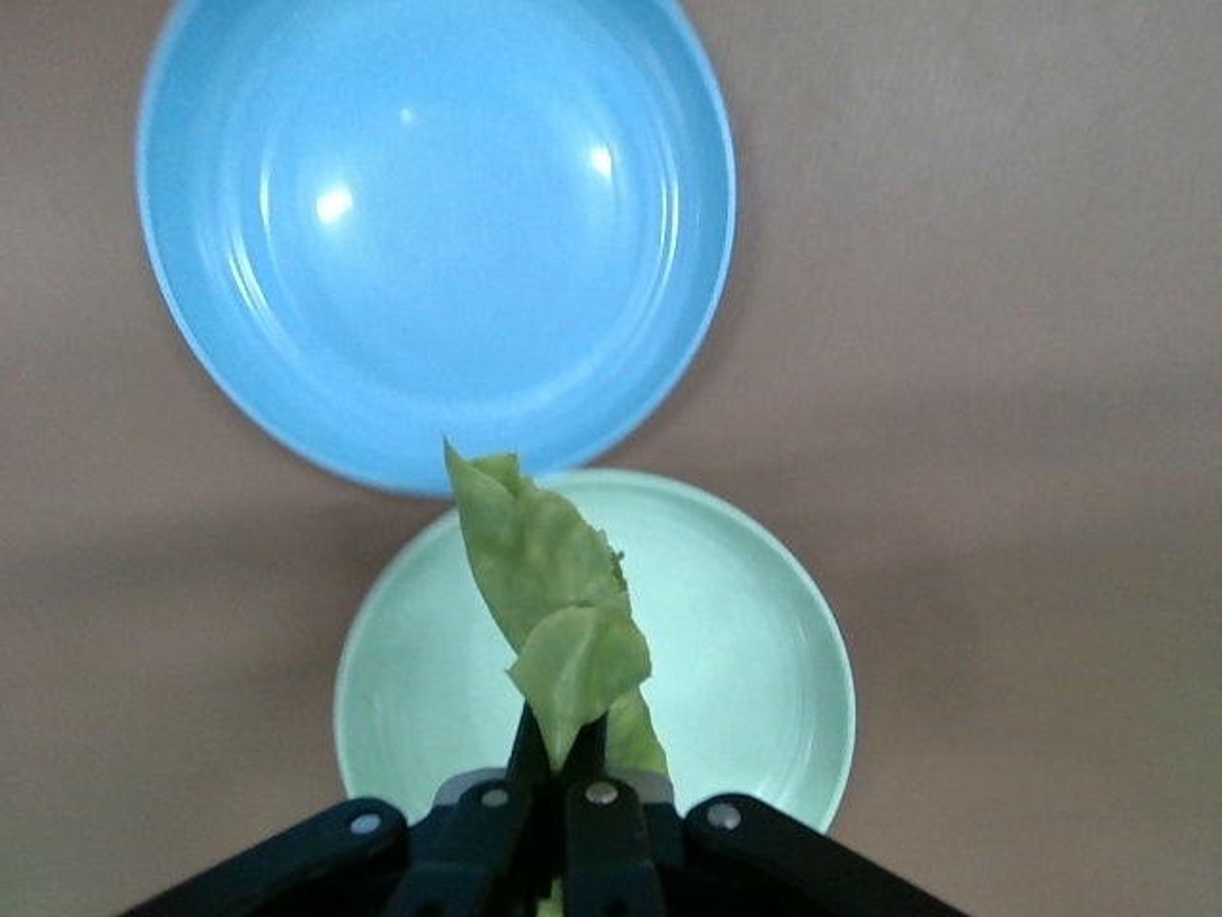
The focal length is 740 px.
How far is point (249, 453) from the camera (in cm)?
30.3
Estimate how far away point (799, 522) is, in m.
0.31
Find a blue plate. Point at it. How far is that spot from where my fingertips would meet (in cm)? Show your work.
Where the fingertips would meet: at (567, 730), depth ≈ 16.4 cm
Blue plate: at (434, 218), depth ≈ 28.1 cm
Forward = object depth − fingertip depth = 28.1 − 16.4 = 11.7 cm
Right of the fingertips ≈ -5.8 cm
Down from the fingertips ≈ -15.2 cm
Straight-line distance = √(forward² + right² + down²) = √(11.7² + (-5.8)² + (-15.2)²) = 20.0 cm
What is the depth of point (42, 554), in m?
0.31
